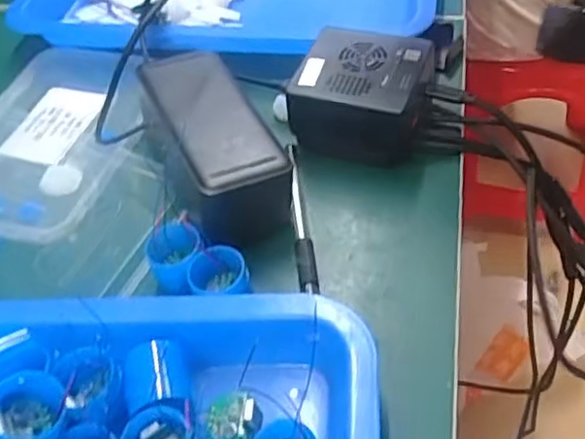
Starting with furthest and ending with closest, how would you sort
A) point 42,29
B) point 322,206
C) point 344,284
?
point 42,29, point 322,206, point 344,284

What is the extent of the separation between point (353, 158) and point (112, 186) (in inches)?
5.93

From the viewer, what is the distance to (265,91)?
44.2cm

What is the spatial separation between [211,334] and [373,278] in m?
0.092

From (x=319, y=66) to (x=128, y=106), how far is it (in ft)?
0.456

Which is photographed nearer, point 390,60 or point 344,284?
point 344,284

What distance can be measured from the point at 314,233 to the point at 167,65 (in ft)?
0.470

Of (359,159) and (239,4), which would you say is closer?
(359,159)

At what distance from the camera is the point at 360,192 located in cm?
39.9

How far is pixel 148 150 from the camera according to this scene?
1.417 feet

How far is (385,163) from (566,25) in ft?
0.444

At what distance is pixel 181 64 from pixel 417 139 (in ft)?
0.513

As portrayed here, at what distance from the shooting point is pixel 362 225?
1.240 feet

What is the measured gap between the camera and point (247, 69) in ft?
1.644

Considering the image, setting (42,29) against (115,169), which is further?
(42,29)

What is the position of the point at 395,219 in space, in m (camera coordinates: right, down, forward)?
(0.062, -0.001, 0.382)

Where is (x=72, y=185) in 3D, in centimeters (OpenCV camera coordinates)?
(-13.7, -2.3, 41.8)

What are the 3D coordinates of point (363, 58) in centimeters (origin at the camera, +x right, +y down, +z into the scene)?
(4.5, -10.2, 40.2)

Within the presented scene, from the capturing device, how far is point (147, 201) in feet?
1.306

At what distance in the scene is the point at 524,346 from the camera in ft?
3.153

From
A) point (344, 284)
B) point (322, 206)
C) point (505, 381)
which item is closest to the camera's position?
point (344, 284)

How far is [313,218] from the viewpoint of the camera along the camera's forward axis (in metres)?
0.383

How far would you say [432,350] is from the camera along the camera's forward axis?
32.5 cm
